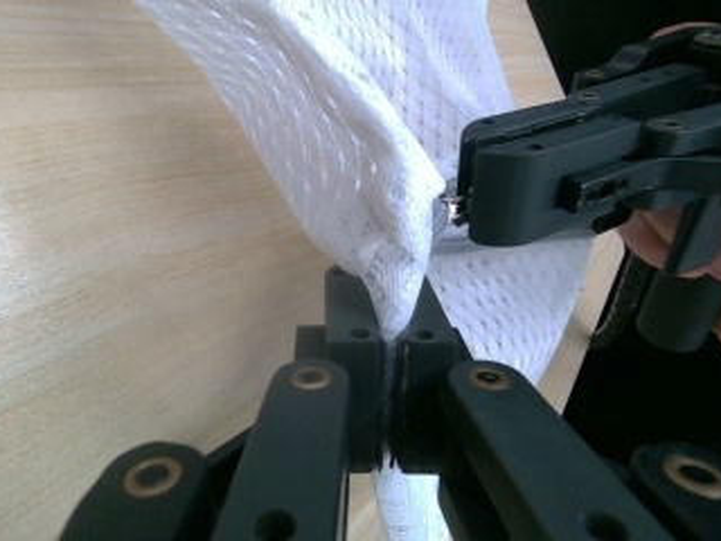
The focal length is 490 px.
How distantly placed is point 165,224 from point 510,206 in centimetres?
8.0

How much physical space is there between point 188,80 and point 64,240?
0.196ft

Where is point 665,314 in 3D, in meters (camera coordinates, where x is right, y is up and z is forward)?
(0.117, -0.017, 0.197)

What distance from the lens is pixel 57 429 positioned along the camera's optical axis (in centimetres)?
8.6

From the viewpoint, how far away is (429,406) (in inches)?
3.13

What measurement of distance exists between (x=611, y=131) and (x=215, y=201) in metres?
0.10

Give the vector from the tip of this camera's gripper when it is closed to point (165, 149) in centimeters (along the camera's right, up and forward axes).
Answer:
(-5.0, 3.8, 0.6)

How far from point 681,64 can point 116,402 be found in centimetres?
18.0

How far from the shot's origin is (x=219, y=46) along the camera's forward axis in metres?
0.11

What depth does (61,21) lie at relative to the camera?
4.17 inches

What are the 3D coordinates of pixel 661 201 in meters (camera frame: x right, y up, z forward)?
(0.073, 0.017, 0.124)

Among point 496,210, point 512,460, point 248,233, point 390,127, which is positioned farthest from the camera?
point 248,233

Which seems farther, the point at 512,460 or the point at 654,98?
the point at 654,98

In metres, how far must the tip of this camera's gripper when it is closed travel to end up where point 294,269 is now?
0.04

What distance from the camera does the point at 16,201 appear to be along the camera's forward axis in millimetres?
90

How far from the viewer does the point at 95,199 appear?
102 mm

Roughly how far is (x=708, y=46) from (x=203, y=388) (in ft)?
0.56

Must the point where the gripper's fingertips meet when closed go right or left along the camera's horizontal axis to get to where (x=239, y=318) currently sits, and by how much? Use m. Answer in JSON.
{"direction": "left", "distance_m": 0.033}

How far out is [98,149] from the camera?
106 millimetres

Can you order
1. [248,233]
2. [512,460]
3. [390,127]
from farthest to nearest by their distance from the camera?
[248,233] → [390,127] → [512,460]

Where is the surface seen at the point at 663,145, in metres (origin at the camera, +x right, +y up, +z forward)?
(0.068, 0.028, 0.115)

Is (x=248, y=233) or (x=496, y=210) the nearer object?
(x=496, y=210)

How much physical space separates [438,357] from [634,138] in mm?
77

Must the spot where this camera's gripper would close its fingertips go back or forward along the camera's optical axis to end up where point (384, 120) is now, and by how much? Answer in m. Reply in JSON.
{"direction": "back", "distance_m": 0.025}

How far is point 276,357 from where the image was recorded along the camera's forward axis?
133 mm

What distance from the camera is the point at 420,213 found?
0.09 metres

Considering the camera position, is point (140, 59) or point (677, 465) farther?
point (140, 59)
